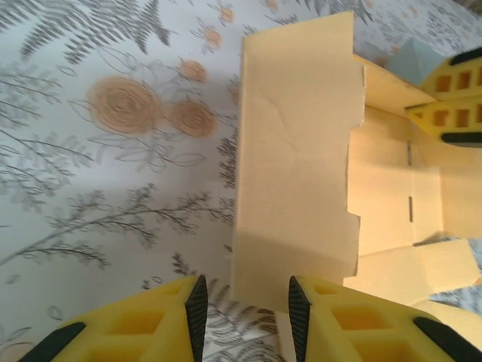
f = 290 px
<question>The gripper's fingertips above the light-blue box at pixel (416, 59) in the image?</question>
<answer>No.</answer>
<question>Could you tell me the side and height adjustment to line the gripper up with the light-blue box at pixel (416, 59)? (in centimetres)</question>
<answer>That's 16.4 cm to the right and 5.5 cm up.</answer>
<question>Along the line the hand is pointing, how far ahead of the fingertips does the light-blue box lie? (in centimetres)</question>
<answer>Estimated 23.6 cm.</answer>
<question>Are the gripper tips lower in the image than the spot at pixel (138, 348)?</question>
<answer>No.</answer>
